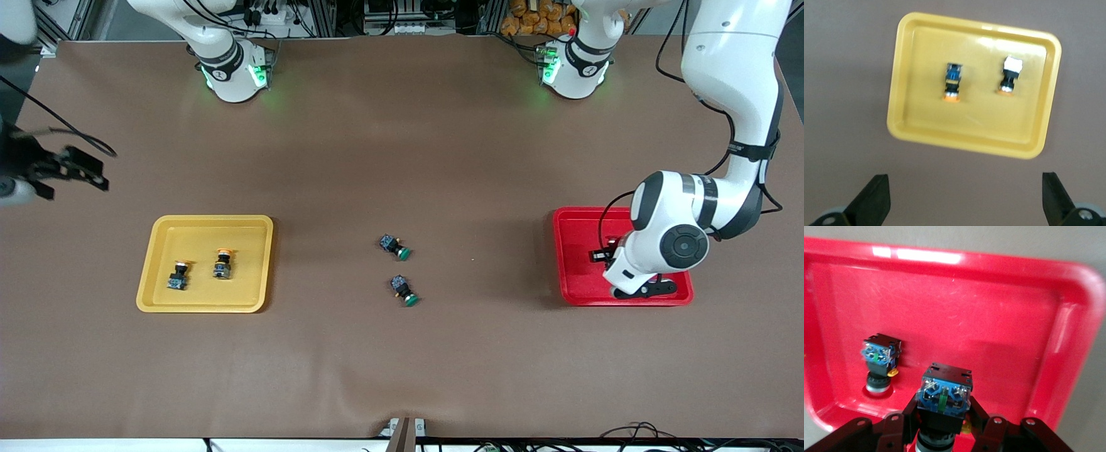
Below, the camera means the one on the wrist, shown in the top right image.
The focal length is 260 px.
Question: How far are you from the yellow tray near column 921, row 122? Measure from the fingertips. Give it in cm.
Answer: Something like 42.5 centimeters.

